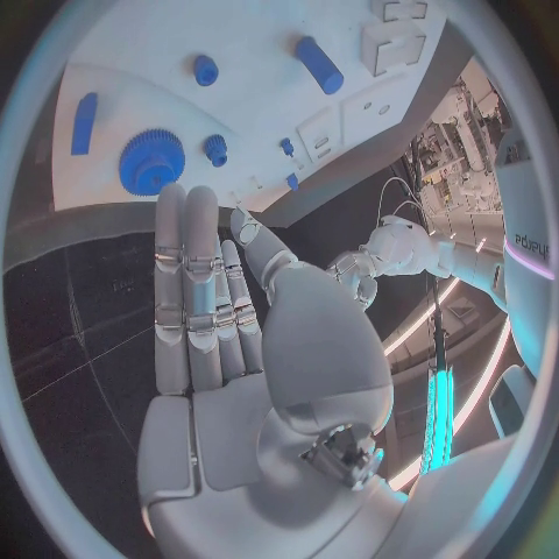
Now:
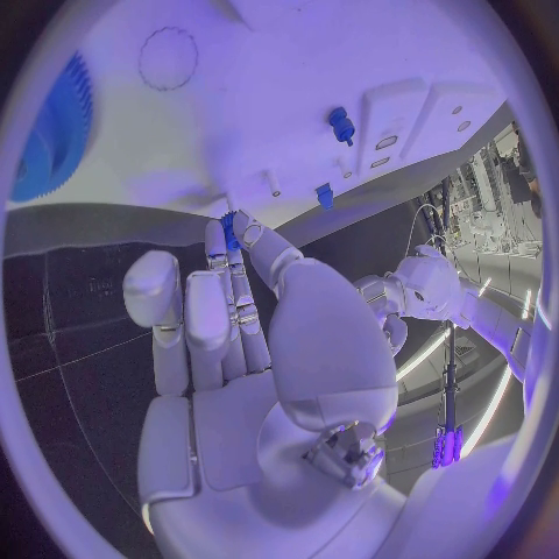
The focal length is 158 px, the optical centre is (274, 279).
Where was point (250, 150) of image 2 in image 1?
[243, 169]
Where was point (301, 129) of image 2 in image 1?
[266, 154]
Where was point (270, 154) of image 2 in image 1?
[253, 168]
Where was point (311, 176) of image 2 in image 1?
[279, 172]
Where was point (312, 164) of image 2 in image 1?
[278, 166]
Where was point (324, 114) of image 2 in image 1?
[277, 144]
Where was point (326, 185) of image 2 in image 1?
[292, 175]
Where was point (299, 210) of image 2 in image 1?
[278, 194]
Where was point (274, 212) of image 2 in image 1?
[260, 199]
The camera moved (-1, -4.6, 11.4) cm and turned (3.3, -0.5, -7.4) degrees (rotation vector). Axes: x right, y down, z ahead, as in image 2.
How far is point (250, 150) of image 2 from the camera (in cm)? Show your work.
Same point in image 1: (243, 169)
Lens distortion: too large to triangulate
Depth by eye ≈ 10.0 cm
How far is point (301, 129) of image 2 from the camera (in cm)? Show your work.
Same point in image 1: (266, 154)
Lens distortion: too large to triangulate
Depth by eye ≈ 9.3 cm
